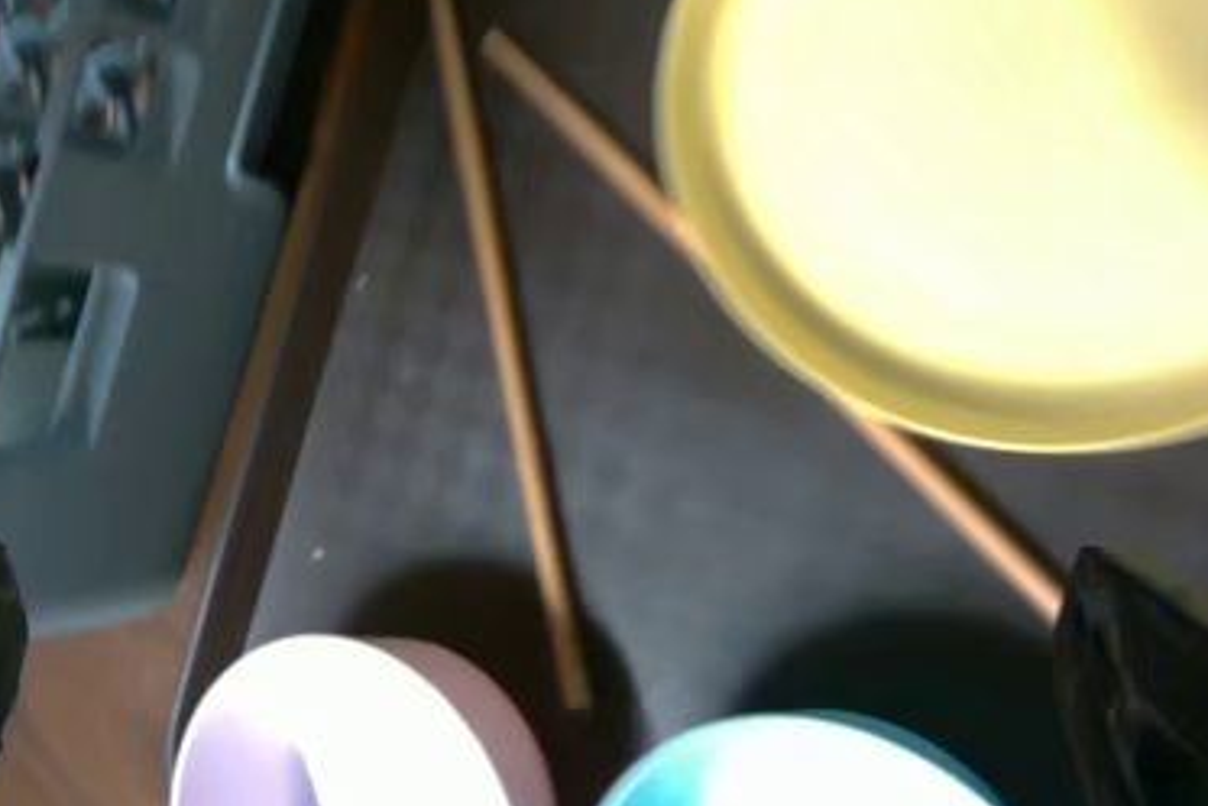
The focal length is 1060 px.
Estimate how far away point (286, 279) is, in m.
0.373
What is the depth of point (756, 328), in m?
0.287
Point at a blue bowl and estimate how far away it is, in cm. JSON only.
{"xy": [775, 772], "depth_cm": 27.0}
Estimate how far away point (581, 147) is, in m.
0.328
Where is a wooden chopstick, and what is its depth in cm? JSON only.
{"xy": [992, 532], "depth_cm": 26.4}
